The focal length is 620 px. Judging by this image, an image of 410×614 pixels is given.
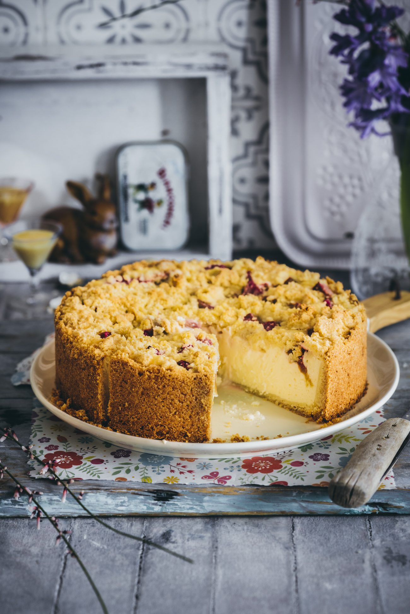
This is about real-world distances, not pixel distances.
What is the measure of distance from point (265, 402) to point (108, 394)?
0.52 metres

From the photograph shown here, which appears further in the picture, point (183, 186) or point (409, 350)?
point (183, 186)

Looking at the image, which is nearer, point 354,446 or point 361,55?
point 354,446

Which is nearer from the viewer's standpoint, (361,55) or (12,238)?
(361,55)

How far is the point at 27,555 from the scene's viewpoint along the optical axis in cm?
148

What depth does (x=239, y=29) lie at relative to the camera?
10.6 feet

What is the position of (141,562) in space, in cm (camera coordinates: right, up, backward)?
(-15, -60, -145)

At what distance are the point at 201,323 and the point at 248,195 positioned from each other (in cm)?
169

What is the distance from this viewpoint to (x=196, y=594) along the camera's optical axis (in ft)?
4.48

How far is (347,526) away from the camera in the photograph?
5.08ft

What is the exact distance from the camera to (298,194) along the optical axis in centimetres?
342

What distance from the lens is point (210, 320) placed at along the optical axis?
2.05 metres

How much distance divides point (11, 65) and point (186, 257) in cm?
131

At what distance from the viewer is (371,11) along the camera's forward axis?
236cm

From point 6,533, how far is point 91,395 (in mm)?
433

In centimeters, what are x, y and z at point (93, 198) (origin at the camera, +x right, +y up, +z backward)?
(-59, 58, -330)

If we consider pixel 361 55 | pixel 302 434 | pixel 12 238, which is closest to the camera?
pixel 302 434

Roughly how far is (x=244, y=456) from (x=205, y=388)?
0.73ft

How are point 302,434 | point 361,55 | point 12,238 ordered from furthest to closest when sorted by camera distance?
point 12,238
point 361,55
point 302,434

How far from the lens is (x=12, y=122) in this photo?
3369 millimetres

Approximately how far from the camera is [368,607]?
52.5 inches

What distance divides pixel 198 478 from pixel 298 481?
26cm

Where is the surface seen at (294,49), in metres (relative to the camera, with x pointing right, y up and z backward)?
(0.46, 1.33, -3.20)
